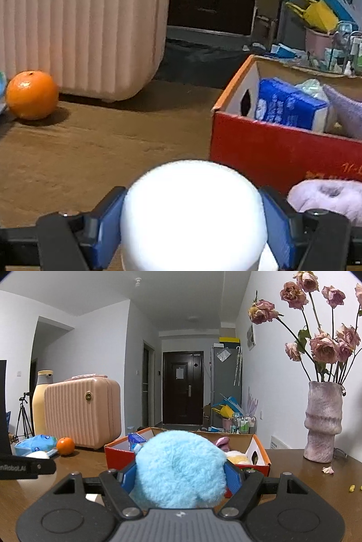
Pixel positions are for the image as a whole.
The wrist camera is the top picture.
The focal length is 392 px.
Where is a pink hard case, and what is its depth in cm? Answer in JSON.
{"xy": [55, 1], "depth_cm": 45.3}
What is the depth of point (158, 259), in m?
0.11
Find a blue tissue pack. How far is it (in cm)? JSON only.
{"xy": [288, 103], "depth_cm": 34.7}
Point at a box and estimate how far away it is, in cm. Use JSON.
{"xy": [300, 153], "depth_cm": 32.6}
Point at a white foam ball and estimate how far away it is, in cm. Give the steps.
Pixel: (192, 221)
Opposite edges: (121, 232), (268, 230)
Size in pixels = sqrt((268 - 121)^2 + (232 - 230)^2) = 147 px
Real size: about 4.7 cm
Depth = focal length * real size / size in pixels = 392 * 4.7 / 147 = 12.5 cm
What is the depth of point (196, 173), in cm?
13.1
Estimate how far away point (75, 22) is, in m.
0.46
